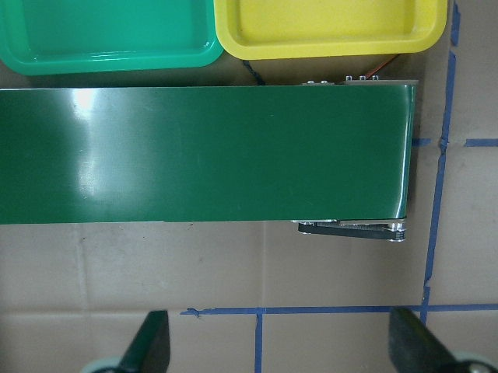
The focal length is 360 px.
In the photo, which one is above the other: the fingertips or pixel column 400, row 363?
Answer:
the fingertips
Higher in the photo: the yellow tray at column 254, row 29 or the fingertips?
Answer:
the yellow tray at column 254, row 29
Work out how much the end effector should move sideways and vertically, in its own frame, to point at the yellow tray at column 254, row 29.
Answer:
left: 0.8 cm, then up: 22.0 cm
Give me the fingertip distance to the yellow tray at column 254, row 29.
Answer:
~36.3 cm
